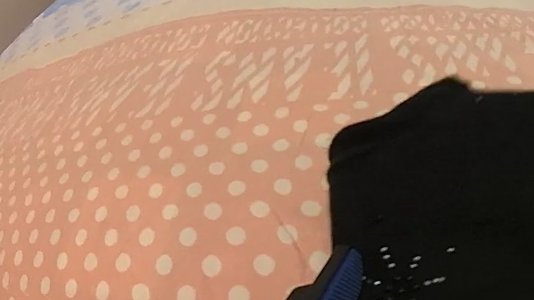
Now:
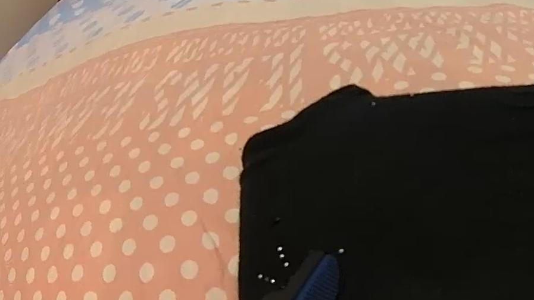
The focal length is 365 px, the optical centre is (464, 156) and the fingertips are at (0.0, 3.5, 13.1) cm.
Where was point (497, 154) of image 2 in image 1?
out of view
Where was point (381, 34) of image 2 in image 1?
[446, 32]
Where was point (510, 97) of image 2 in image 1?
out of view
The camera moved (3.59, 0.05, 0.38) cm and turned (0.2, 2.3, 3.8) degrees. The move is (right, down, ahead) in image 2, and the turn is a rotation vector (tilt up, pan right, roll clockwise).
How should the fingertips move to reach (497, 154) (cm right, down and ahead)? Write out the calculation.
In image 1: out of view, so can't triangulate
Estimated depth ≈ 16.3 cm
Right of the camera = (x - centre x) · depth / focal length = (497 - 464) · 16.3 / 365 = 1.5 cm
Down from the camera = (y - centre y) · depth / focal length = (154 - 156) · 16.3 / 365 = -0.1 cm
From the fingertips = (right, down, depth) - fingertips = (1.5, -0.1, 16.3) - (0.0, 3.5, 13.1) = (1.5, -3.6, 3.2) cm
Between the fingers? no
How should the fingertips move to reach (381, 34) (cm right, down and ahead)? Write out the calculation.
In image 1: (446, 32)
Lens distortion: too large to triangulate
Estimated depth ≈ 28.3 cm
Right of the camera ≈ -6.8 cm
Down from the camera ≈ -10.0 cm
From the fingertips = (right, down, depth) - fingertips = (-6.8, -10.0, 28.3) - (0.0, 3.5, 13.1) = (-6.8, -13.5, 15.2) cm
Between the fingers? no
